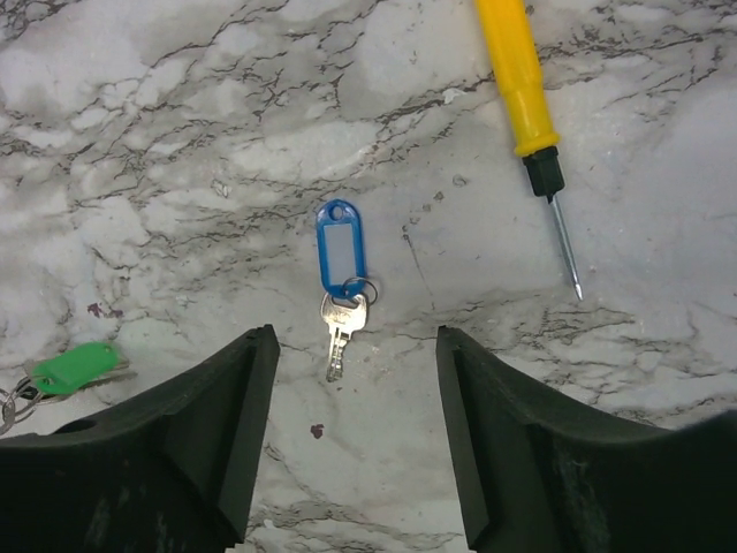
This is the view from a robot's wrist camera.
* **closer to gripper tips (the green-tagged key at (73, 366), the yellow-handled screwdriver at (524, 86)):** yellow-handled screwdriver
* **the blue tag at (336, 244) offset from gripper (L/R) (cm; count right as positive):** -1.1
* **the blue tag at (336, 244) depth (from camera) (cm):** 22.4
